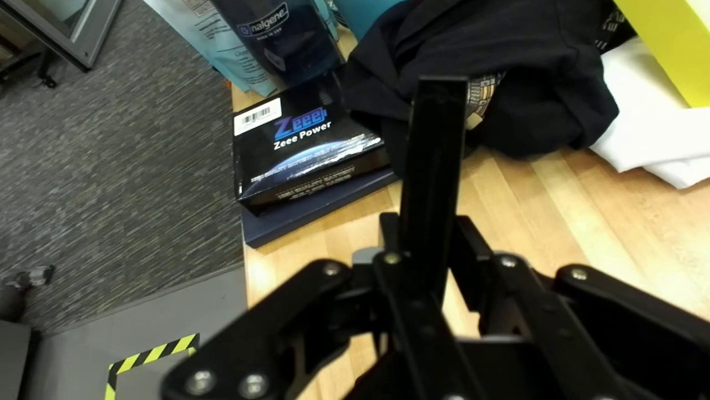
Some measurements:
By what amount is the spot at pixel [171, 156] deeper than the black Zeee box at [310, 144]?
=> 203.9 cm
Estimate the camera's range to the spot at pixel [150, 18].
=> 358.0 cm
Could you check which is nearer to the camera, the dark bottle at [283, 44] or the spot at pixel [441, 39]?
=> the spot at pixel [441, 39]
